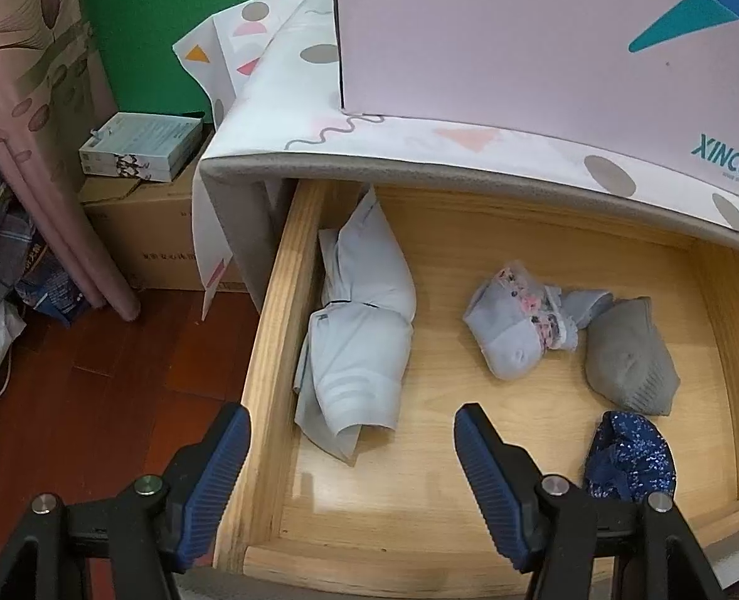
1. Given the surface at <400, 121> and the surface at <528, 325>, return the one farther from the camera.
The surface at <528, 325> is deeper.
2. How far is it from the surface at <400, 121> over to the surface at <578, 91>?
Roughly 9.3 centimeters.
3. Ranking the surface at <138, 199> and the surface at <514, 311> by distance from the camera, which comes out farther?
It's the surface at <138, 199>.
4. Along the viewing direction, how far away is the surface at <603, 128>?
Estimated at 16.5 centimeters.
